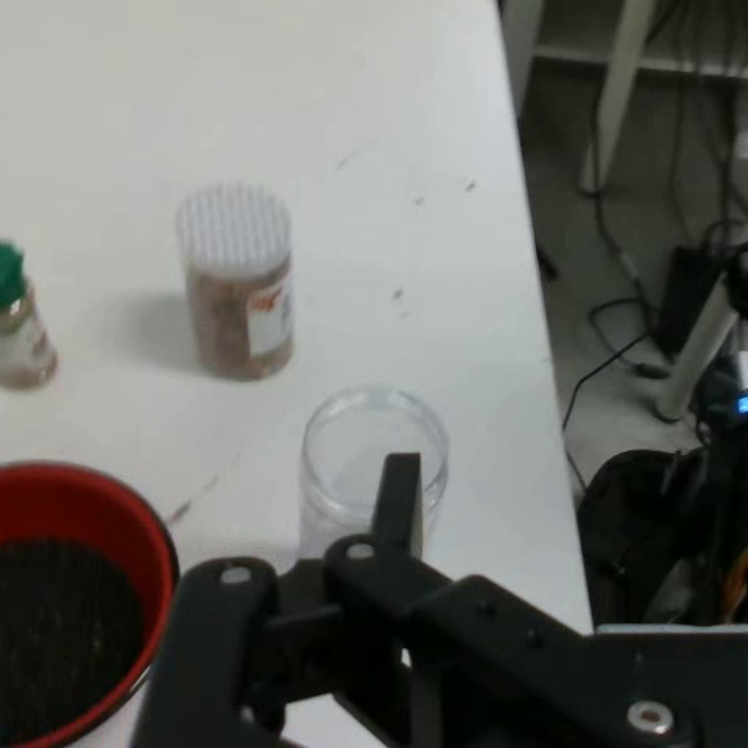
Q: Please determine how far apart the white-lidded jar at (234, 226) and the bowl at (27, 499) are. (in inches) Roughly is fine. Reply in plain English.
A: Best guess: 7 in.
Q: What is the distance between the camera and the white-lidded jar at (234, 226)? (in inches) Roughly is fine. Reply in plain English.
A: Estimated at 21 in.
Q: Guess the length of the white-lidded jar at (234, 226). (in inches) Roughly is fine. Reply in plain English.
A: Around 5 in, longest side.
Q: Exceeds 5 in in width: the white-lidded jar at (234, 226)? (yes/no)
A: No.
